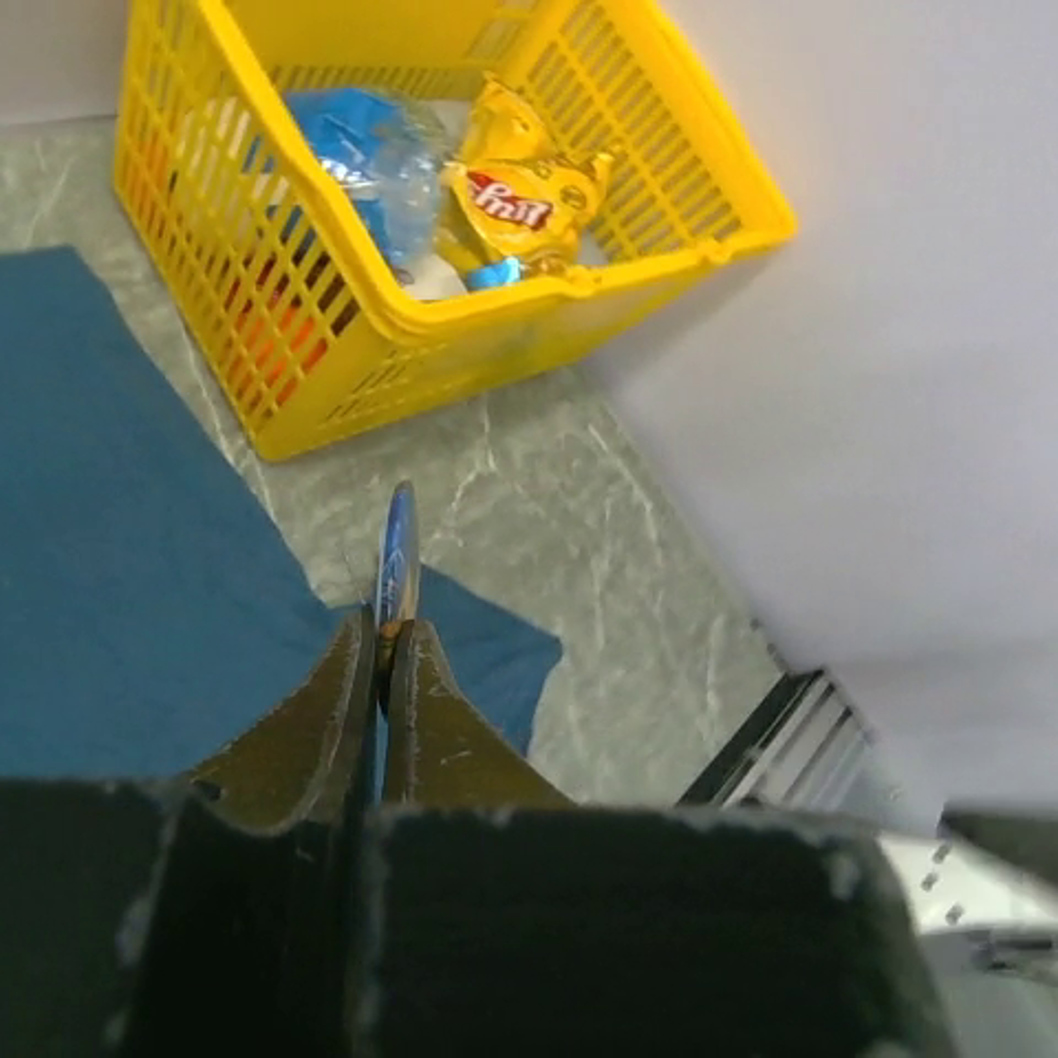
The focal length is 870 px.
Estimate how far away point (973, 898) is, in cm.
52.9
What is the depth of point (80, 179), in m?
0.65
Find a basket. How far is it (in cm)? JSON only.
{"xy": [322, 351], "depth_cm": 51.9}
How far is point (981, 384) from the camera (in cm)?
67.3
